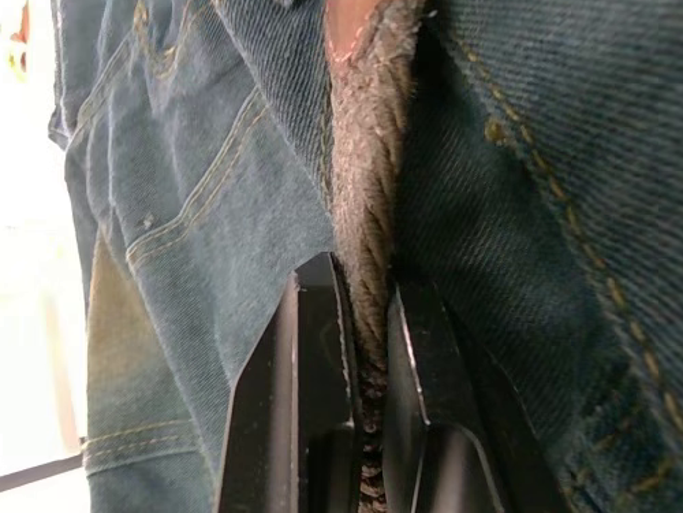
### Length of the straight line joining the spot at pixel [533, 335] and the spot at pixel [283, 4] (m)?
0.084

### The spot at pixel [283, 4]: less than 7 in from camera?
Yes.

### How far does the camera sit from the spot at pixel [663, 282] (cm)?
6.8

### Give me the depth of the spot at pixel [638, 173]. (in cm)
6.8

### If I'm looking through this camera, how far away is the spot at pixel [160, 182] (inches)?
7.9

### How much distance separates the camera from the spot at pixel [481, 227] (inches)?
3.5

